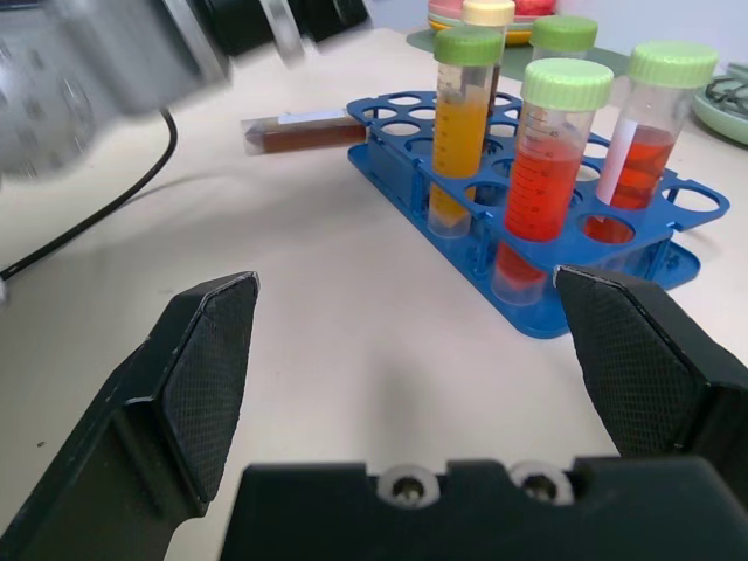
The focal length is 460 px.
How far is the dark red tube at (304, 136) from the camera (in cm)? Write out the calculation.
Real size ~ 3.1 cm
Opposite edges: (302, 113), (306, 150)
Size in the image = sqrt((306 - 302)**2 + (150 - 113)**2) = 37 px
Distance from the camera = focal length * real size / size in the image = 460 * 3.1 / 37 = 38.5 cm
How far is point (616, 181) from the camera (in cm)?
23.4
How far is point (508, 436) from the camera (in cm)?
18.0
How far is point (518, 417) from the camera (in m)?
0.187
